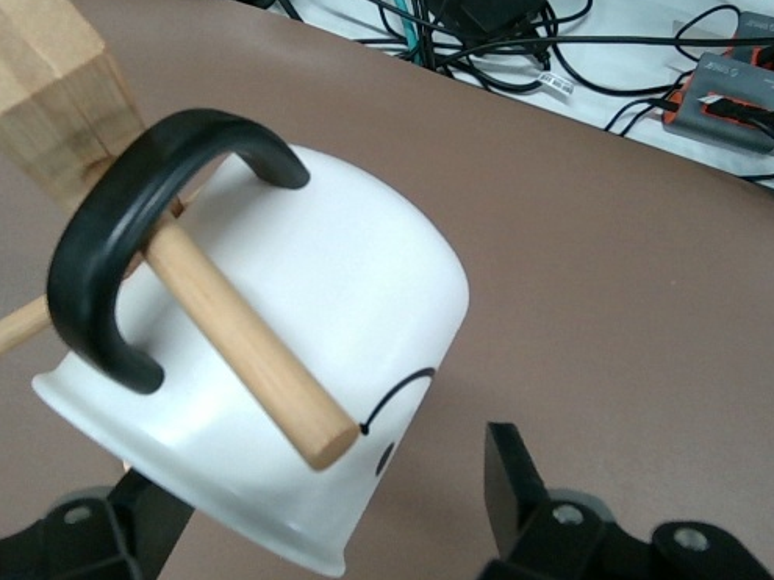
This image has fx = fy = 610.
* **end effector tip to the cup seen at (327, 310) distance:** 5.5 cm
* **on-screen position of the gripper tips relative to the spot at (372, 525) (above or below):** above
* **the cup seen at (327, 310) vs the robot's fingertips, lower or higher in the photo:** higher
